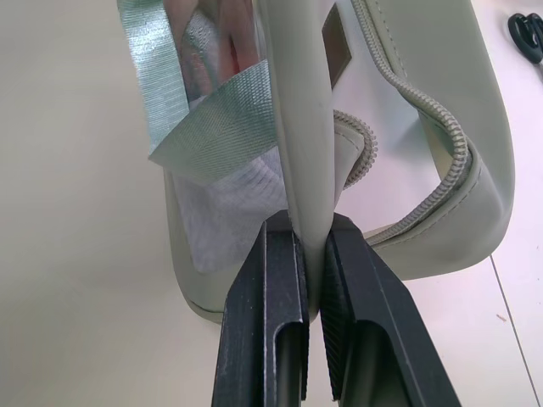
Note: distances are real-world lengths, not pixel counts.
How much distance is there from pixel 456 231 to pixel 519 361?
9.79 inches

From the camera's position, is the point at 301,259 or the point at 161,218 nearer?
the point at 301,259

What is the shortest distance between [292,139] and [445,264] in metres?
0.067

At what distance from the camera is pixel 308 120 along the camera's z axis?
0.071m

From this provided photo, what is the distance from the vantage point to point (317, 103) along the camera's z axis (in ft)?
0.233

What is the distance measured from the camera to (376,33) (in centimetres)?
10.6

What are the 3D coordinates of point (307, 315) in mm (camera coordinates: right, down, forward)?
(7, 20, 60)

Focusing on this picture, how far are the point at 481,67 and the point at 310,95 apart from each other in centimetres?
7.8

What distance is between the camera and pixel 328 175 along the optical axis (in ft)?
0.239

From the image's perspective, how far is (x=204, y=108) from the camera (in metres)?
0.098

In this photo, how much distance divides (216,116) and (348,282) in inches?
2.42

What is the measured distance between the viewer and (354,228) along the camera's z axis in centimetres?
7.4

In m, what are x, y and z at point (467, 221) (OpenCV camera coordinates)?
(0.054, 0.005, 0.091)

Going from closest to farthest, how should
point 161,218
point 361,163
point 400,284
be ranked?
point 400,284 < point 361,163 < point 161,218

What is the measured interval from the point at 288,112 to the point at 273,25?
0.059 feet

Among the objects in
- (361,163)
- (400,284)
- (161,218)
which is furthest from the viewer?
(161,218)

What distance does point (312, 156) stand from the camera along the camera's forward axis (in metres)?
0.072

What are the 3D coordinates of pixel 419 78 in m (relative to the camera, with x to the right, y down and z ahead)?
(0.048, -0.040, 0.106)

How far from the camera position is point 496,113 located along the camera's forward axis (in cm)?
10.7

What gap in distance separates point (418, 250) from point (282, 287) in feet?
0.175

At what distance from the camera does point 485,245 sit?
0.098 m

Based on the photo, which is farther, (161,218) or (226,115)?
(161,218)

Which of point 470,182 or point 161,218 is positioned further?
point 161,218
